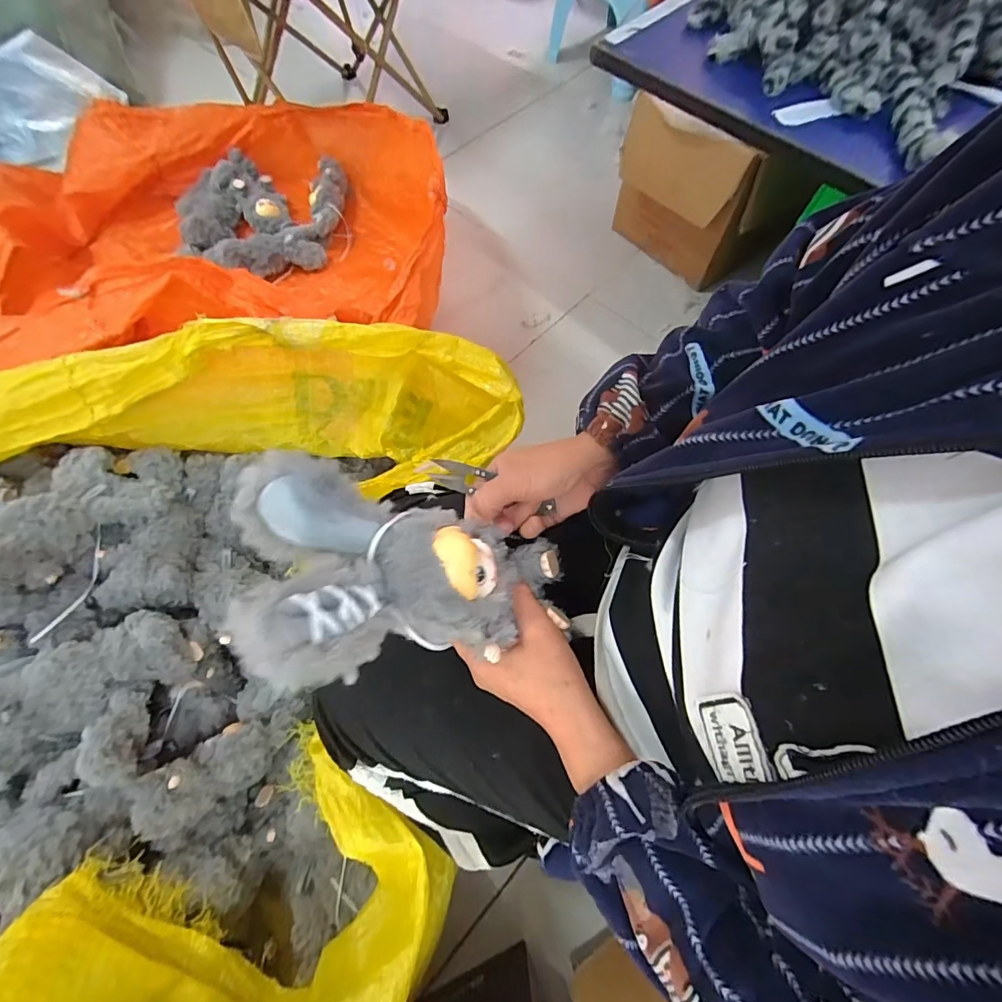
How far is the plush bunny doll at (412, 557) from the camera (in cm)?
31.0
